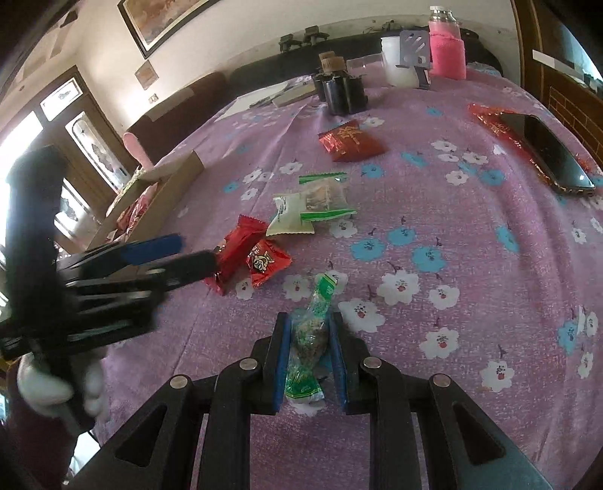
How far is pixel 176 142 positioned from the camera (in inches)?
47.80

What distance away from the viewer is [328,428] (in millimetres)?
94

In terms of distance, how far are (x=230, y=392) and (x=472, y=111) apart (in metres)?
0.36

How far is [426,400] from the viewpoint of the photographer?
60mm

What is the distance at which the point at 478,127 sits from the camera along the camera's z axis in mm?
186

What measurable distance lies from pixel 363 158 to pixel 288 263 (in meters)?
0.14

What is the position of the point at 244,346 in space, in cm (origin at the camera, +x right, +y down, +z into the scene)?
(-4.0, 5.6, 13.8)

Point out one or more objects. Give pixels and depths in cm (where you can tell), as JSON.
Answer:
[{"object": "green-ended clear snack packet", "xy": [310, 339]}, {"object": "phone", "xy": [547, 155]}, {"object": "purple flowered cloth", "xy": [471, 211], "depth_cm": 13.9}]

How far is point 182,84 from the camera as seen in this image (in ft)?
4.99

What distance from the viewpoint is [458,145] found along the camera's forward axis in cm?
18.4

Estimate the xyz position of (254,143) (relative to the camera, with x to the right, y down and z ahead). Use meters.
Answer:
(-0.081, -0.176, 0.316)

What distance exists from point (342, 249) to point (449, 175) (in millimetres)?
119

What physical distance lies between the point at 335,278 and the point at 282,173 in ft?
0.48

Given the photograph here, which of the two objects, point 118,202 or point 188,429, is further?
point 118,202

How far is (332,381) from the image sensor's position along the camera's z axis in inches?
4.30

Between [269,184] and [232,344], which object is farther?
[269,184]

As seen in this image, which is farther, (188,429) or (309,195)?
(309,195)

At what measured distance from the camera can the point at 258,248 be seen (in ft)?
0.54
